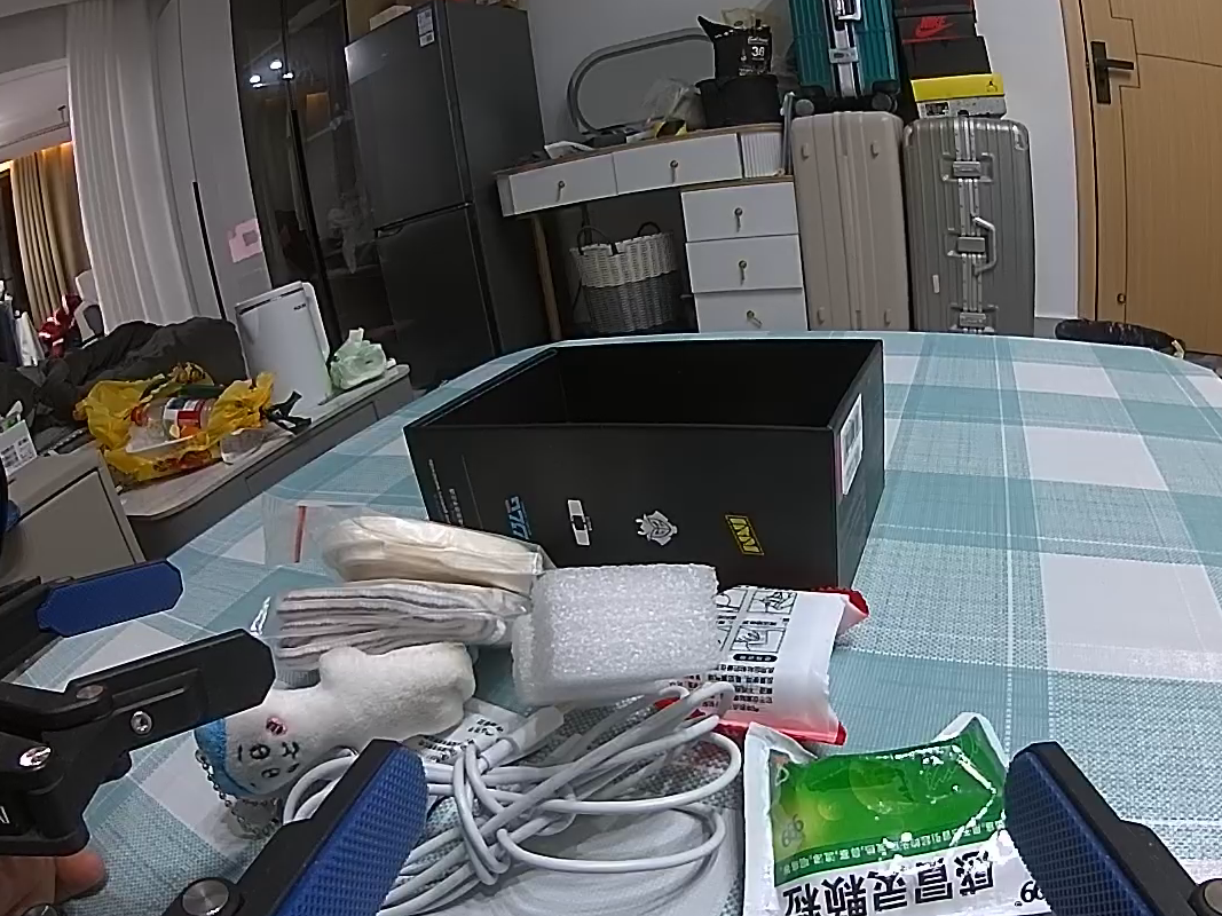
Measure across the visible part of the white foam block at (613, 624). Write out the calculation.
Actual size ~ 2.8 cm
Edge pixels: (610, 565), (617, 698)
Size in the image = sqrt((617 - 610)**2 + (698 - 565)**2) = 133 px
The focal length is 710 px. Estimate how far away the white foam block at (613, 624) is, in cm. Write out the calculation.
Distance = focal length * actual size / size in the image = 710 * 2.8 / 133 = 14.9 cm
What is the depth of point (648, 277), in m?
2.091
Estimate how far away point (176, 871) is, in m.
0.159
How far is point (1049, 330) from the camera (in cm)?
207.4
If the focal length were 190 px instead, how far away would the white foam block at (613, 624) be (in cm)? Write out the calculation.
Distance = focal length * actual size / size in the image = 190 * 2.8 / 133 = 4.0 cm
